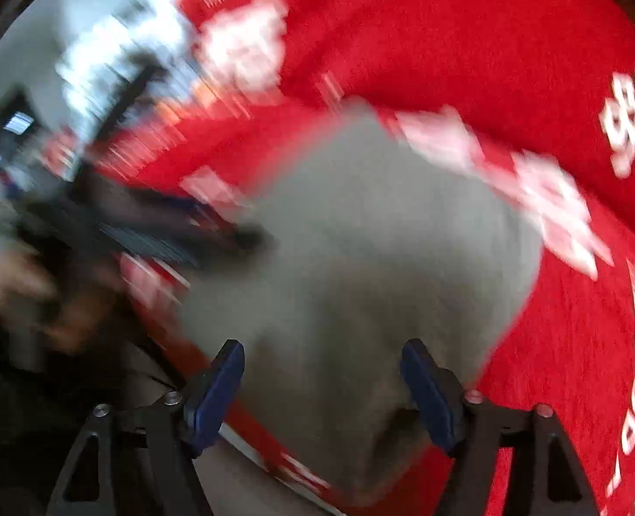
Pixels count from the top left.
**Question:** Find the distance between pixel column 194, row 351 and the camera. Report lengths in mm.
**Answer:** 154 mm

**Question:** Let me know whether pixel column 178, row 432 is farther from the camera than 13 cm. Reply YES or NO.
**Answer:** NO

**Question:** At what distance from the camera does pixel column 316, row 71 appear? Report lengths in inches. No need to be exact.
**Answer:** 18 in

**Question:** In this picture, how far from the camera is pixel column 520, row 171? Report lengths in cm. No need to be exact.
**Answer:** 27 cm

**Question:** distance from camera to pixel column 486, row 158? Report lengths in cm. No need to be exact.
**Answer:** 29 cm

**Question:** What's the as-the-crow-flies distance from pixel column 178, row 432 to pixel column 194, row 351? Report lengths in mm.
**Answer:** 103 mm

